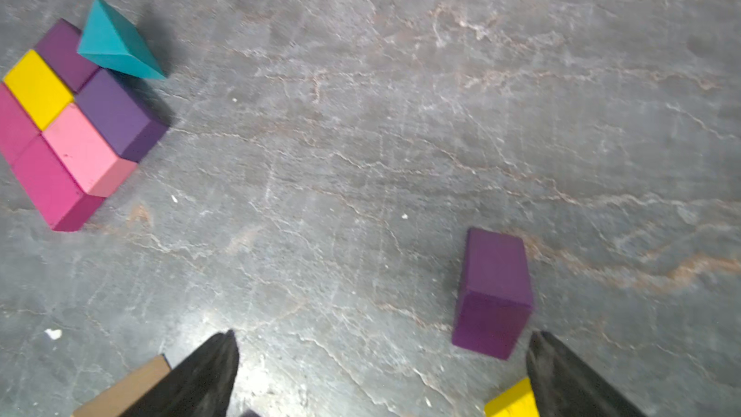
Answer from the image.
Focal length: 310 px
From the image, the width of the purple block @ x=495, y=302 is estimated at 3.1 cm.
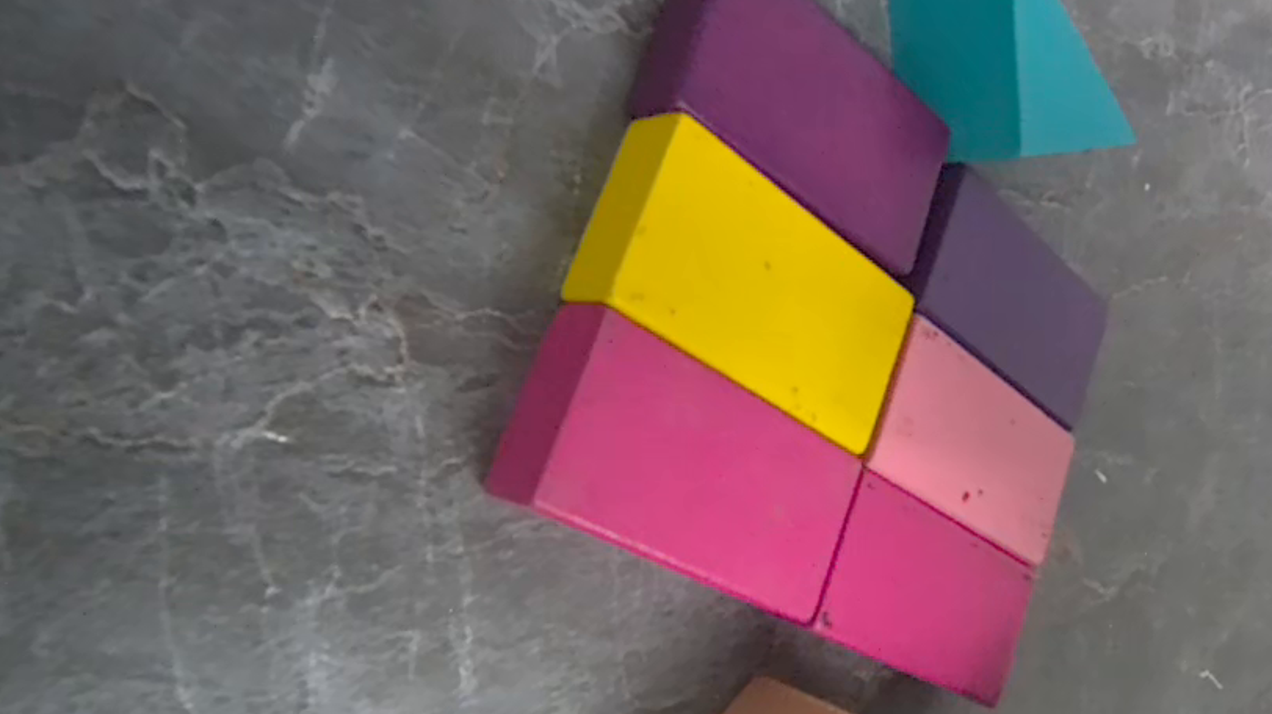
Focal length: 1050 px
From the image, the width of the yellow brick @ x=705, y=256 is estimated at 2.9 cm.
